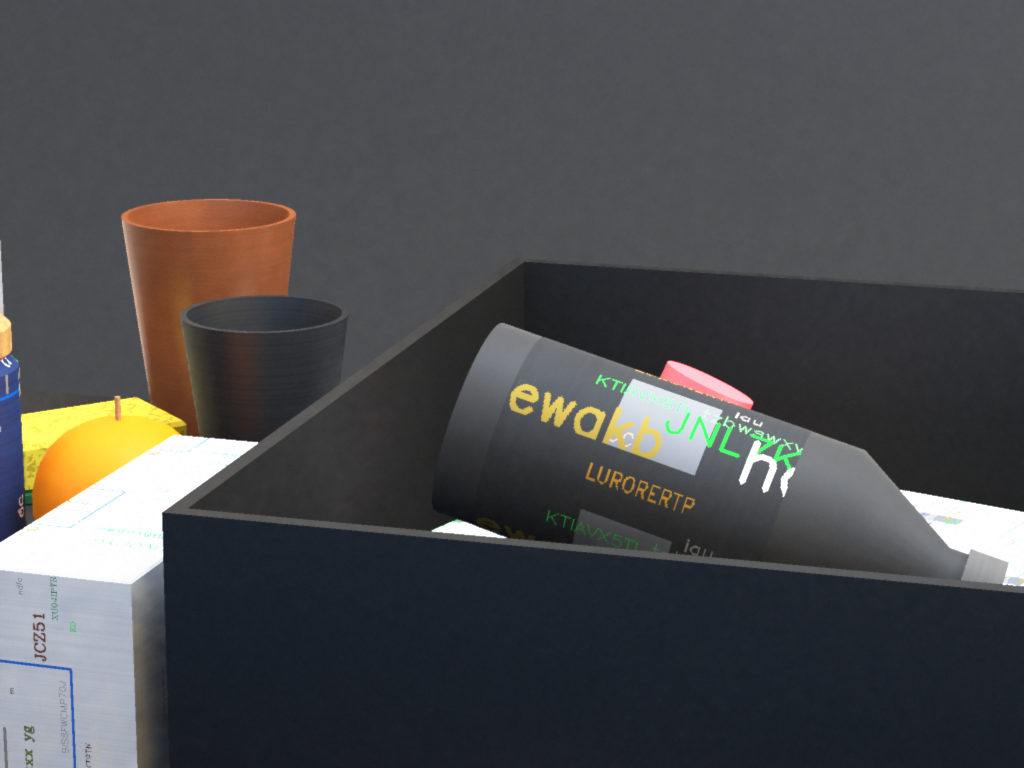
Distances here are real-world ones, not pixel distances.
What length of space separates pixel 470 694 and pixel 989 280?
86.2 cm

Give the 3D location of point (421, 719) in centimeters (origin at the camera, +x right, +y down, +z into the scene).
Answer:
(-2.8, 10.3, 77.9)

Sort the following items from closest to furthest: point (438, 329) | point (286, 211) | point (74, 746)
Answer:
point (74, 746) < point (438, 329) < point (286, 211)

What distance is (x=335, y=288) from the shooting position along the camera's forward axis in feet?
5.488

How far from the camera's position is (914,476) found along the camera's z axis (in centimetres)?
112.6

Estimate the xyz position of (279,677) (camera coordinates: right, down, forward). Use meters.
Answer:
(-0.072, 0.091, 0.789)

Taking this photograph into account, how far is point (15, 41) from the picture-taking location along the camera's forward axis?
1687 mm

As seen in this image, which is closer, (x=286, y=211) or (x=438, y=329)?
(x=438, y=329)

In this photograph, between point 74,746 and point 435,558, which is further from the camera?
point 74,746

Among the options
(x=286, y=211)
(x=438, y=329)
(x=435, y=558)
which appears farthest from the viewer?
(x=286, y=211)

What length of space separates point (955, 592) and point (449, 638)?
0.502 ft

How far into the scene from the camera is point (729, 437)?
826 mm

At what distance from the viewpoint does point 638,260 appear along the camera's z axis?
5.303 feet

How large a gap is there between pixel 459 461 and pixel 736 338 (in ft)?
1.064

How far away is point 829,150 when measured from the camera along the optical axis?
1569 mm

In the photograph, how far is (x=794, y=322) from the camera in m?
1.124

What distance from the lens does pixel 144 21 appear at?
1.661m

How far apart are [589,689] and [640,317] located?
0.402 m

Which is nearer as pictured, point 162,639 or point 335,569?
point 335,569

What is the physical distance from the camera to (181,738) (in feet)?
2.638

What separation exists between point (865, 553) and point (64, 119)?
0.994 meters

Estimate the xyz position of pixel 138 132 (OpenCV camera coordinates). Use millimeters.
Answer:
(-246, -166, 1681)

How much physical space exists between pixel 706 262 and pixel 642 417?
30.95 inches
